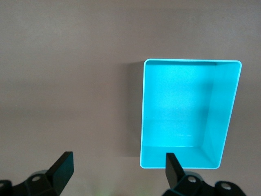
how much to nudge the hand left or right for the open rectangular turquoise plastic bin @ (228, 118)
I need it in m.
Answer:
right by 0.275
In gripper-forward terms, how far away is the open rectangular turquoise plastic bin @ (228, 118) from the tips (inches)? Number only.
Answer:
10.0
